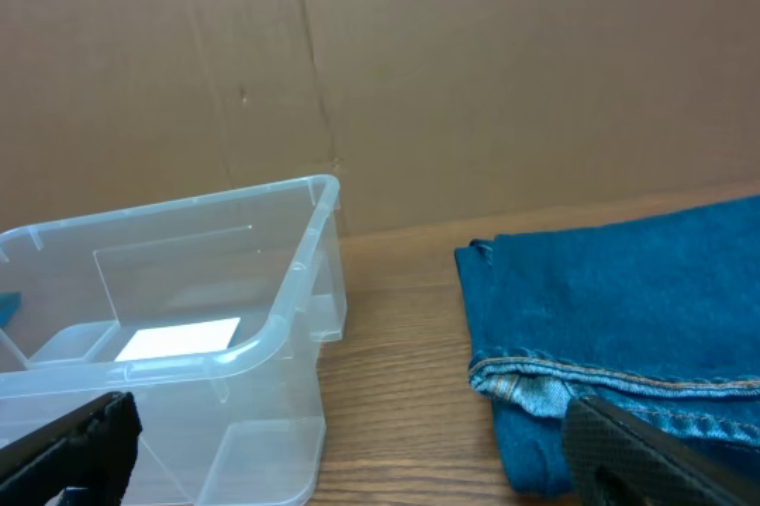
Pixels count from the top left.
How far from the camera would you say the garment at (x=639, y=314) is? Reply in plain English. Around 0.311 m.
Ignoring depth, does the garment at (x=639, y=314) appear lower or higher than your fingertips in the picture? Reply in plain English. The garment at (x=639, y=314) is higher in the picture.
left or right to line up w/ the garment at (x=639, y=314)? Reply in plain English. right
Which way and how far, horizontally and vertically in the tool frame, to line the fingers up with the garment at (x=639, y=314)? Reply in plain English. Move the gripper 0.198 m right and 0.097 m down.
